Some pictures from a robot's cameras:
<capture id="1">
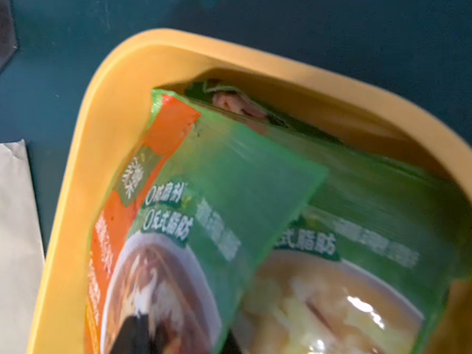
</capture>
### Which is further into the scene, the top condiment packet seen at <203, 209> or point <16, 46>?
point <16, 46>

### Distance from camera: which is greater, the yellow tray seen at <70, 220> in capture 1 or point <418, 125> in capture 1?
the yellow tray seen at <70, 220> in capture 1

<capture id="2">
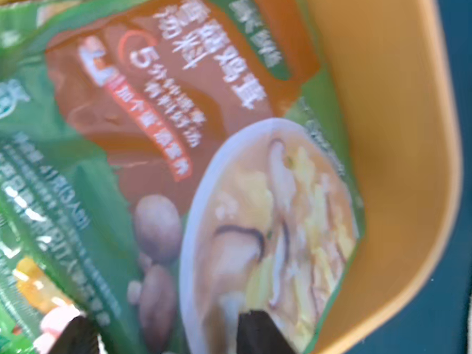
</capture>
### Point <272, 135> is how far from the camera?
12.2cm

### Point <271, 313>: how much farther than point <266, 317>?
2.0cm

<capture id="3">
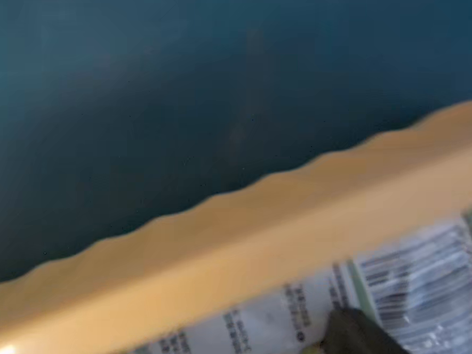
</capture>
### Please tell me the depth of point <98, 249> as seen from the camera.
9.3cm

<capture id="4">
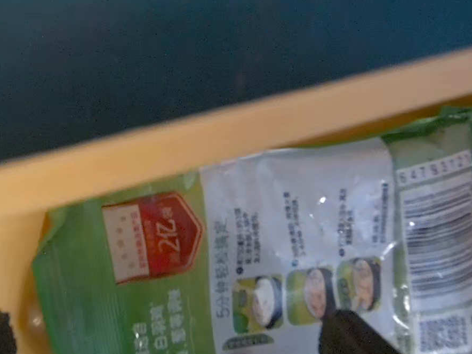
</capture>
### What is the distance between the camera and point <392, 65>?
14.0cm

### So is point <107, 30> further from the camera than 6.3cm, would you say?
yes

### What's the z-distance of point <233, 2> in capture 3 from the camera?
10.1cm

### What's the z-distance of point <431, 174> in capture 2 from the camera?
16.4cm

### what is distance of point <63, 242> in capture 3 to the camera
9.4cm

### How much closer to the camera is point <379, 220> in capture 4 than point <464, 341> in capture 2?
19.0cm

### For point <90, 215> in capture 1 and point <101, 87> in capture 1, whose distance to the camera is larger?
point <90, 215> in capture 1

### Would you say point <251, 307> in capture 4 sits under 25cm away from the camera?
yes

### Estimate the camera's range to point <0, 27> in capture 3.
8.6cm

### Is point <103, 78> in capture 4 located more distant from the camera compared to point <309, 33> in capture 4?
no

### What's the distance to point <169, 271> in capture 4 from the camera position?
9.5cm

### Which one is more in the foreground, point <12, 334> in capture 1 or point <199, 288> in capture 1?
point <199, 288> in capture 1

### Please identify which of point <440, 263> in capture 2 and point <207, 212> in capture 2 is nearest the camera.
point <207, 212> in capture 2

